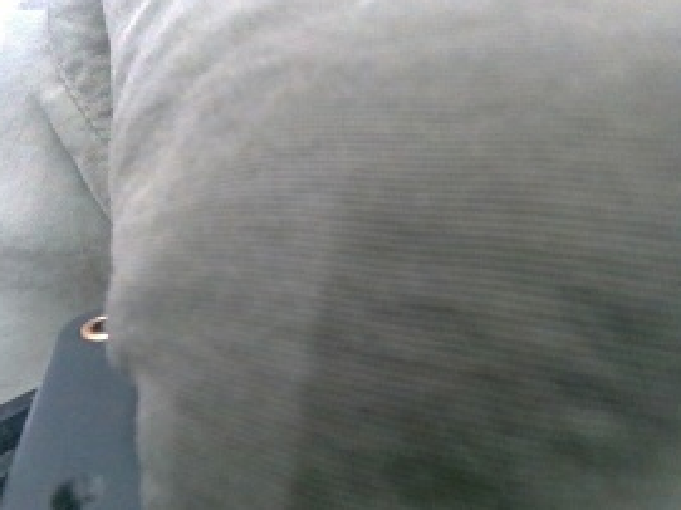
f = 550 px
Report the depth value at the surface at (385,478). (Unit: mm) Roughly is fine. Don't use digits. fifty-five millimetres
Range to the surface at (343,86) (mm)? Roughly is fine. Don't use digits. sixty-four millimetres
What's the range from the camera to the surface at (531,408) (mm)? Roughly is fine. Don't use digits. fifty-two millimetres
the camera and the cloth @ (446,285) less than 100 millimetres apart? yes
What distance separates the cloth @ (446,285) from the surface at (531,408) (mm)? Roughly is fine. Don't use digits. fourteen millimetres
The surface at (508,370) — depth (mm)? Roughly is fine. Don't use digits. fifty-two millimetres
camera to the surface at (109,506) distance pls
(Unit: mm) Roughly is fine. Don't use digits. fifty-nine millimetres
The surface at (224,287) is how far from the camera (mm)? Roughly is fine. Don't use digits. sixty-four millimetres
